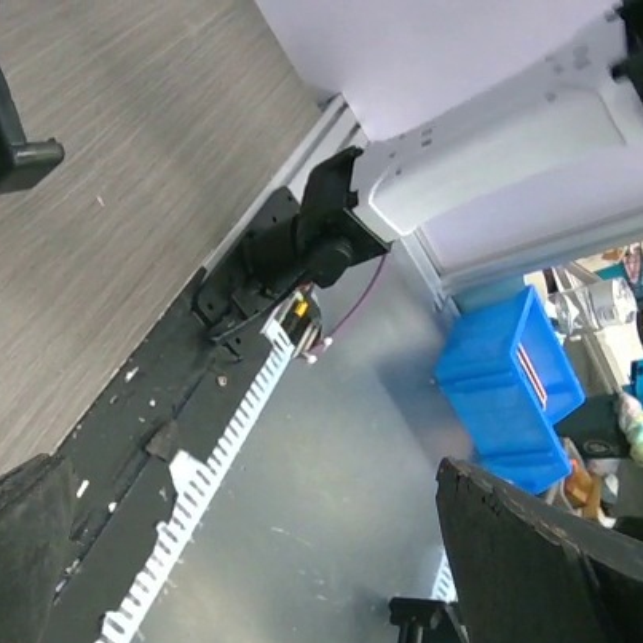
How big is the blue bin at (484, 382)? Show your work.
Actual size ≈ 24.8 cm
Opposite edges: (475, 313), (556, 481)
Size in pixels = √((556 − 475)² + (481 − 313)²) = 187 px
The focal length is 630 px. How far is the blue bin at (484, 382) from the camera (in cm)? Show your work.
Distance from the camera = focal length × actual size / size in pixels = 630 × 24.8 / 187 = 83.6 cm
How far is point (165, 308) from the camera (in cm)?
51.3
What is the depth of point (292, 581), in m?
0.565
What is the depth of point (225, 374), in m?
0.549
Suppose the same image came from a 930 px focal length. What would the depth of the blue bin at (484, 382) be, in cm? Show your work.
Distance from the camera = focal length × actual size / size in pixels = 930 × 24.8 / 187 = 123.3 cm
